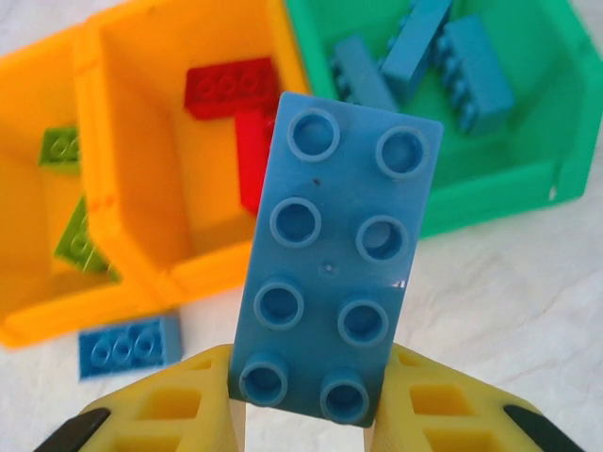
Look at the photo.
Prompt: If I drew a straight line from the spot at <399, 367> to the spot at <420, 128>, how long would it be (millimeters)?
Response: 48 mm

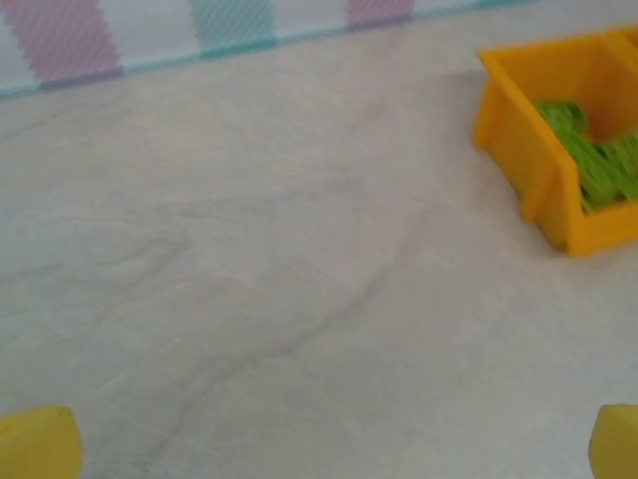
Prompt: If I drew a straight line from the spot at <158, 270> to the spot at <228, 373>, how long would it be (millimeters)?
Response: 103 mm

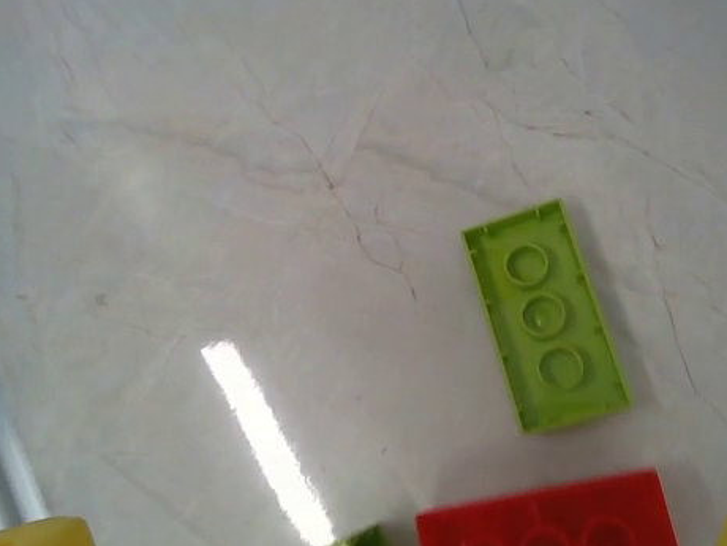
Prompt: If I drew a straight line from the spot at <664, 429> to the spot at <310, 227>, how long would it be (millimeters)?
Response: 130 mm

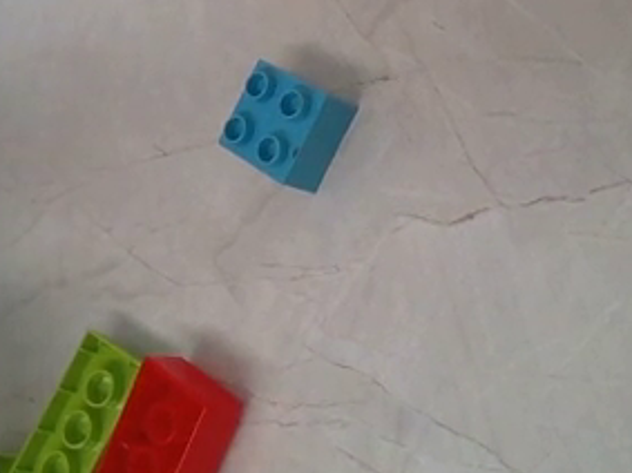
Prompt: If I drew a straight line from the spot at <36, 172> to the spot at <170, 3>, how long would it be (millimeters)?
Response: 96 mm

